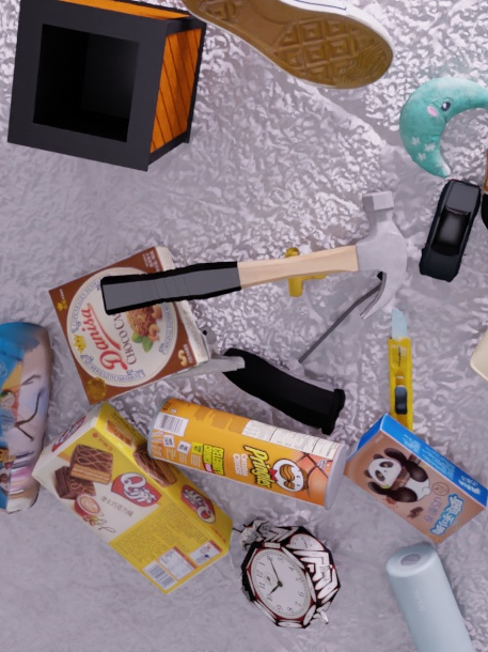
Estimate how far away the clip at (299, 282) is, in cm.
109.4
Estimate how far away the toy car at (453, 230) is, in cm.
104.4
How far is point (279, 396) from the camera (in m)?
1.09
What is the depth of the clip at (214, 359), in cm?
113.4
